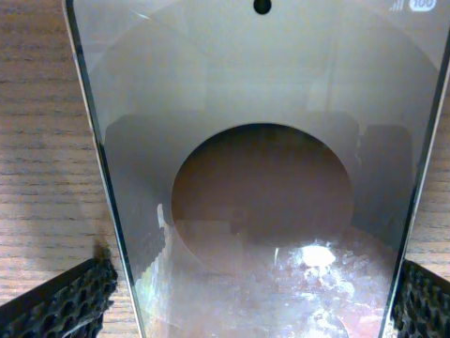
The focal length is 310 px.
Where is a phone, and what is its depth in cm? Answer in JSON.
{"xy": [264, 99], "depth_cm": 7.5}
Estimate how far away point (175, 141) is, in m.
0.079
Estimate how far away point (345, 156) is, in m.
0.081
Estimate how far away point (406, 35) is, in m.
0.070
